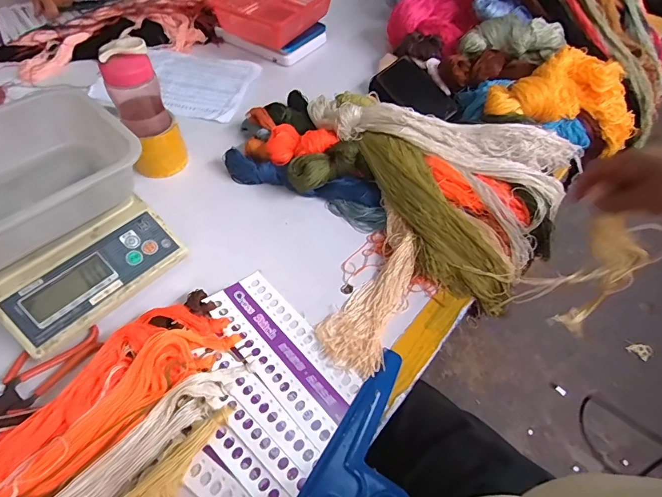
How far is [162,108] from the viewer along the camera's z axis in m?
0.581

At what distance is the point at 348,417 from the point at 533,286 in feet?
1.252

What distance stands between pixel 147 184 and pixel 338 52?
542mm

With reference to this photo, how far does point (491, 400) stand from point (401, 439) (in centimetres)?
69.2

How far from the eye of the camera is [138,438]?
39.1 centimetres

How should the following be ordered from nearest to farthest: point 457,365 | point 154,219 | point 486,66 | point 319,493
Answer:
1. point 319,493
2. point 154,219
3. point 486,66
4. point 457,365

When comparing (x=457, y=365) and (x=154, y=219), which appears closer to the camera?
(x=154, y=219)

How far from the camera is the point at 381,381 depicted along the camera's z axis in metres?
0.448

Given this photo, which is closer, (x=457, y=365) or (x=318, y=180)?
(x=318, y=180)

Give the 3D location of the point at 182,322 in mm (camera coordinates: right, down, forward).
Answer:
(-173, 86, 465)

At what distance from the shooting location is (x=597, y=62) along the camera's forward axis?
700mm

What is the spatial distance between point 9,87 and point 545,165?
3.264 feet

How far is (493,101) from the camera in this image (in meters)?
0.658

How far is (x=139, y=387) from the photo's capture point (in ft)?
1.356

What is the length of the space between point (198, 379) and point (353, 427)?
17.1 cm

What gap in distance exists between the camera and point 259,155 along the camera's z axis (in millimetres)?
658

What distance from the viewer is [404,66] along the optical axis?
0.757 meters

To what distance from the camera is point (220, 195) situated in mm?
638

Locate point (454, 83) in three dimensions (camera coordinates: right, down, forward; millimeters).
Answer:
(236, -315, 761)

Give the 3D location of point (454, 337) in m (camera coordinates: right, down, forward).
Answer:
(0.375, 0.271, 1.203)

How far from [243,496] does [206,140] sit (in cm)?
55.2

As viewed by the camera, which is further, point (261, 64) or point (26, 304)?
point (261, 64)

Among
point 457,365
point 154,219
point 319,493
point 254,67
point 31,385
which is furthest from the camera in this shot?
point 457,365
